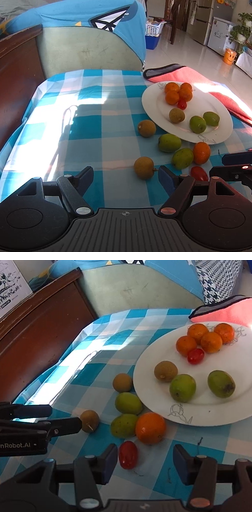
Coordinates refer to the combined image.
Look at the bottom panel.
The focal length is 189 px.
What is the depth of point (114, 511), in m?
0.05
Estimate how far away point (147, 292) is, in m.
0.39
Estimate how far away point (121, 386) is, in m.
0.25
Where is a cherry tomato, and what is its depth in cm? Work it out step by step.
Pixel: (128, 454)
Edge pixels: (128, 440), (128, 469)
Span in the image = 469 − 440 = 29 px
Real span ≈ 3.0 cm
Depth = focal length × real span / span in the image = 189 × 3.0 / 29 = 19.6 cm
